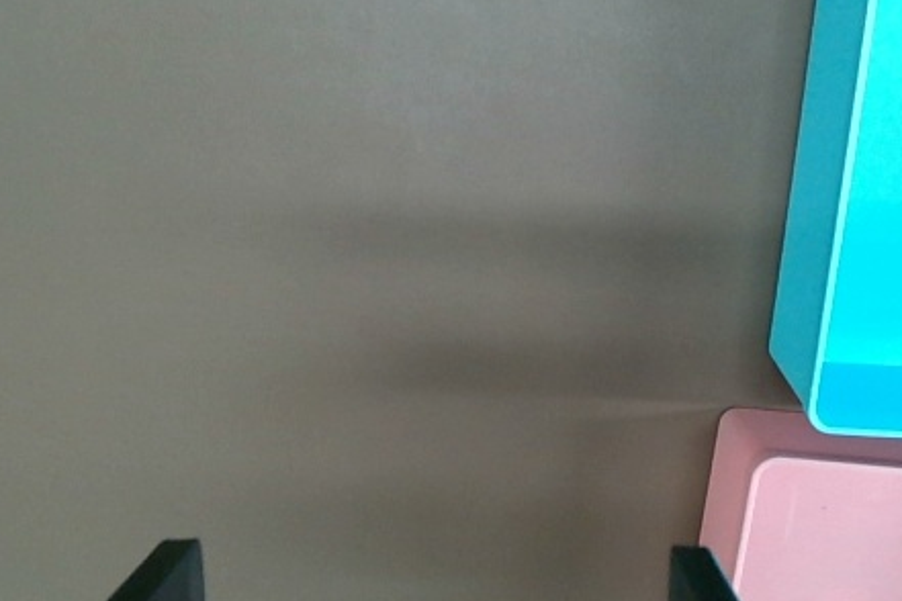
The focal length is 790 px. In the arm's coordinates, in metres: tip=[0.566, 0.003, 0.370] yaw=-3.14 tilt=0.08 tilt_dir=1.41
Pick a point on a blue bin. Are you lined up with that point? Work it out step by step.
Blue bin: at (817, 193)
Spot straight below the gripper: (481, 259)
Error right in the picture ≈ 0.198 m
Error up in the picture ≈ 0.048 m
Picture right, in the arm's axes = (cos(yaw), sin(yaw)) = (cos(-3.14), sin(-3.14)) = (-1.000, -0.002)
Picture up, in the arm's axes = (-sin(yaw), cos(yaw)) = (0.002, -1.000)
Move = error right × picture right + error up × picture up = 0.198 × (-1.000, -0.002) + 0.048 × (0.002, -1.000) = (-0.198, -0.048) m
New position = tip + move = (0.566, 0.003) + (-0.198, -0.048) = (0.368, -0.045) m
Distance to move = √((-0.198)² + (-0.048)²) = 0.204 m
Lined up (within 0.02 m)? 0.204 ≥ 0.02, so no
